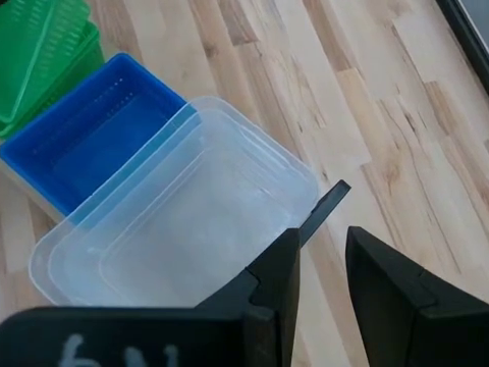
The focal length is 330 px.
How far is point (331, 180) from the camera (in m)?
0.457
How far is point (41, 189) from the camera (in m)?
0.298
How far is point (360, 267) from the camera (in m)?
0.089
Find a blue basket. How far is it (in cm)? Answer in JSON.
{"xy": [83, 138], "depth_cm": 36.8}
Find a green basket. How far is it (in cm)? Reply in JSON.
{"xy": [21, 36], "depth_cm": 36.8}
